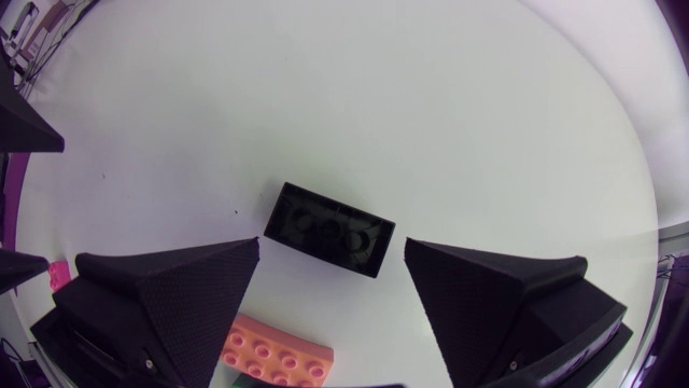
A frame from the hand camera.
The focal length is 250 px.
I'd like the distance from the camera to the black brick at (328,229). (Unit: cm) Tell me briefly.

The camera sees the black brick at (328,229) at a depth of 12.6 centimetres.

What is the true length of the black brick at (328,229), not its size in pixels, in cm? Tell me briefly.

Tip to tip, the black brick at (328,229) measures about 6.4 centimetres.

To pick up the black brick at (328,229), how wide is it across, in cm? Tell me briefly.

To grasp the black brick at (328,229), the gripper must open about 3.2 centimetres.

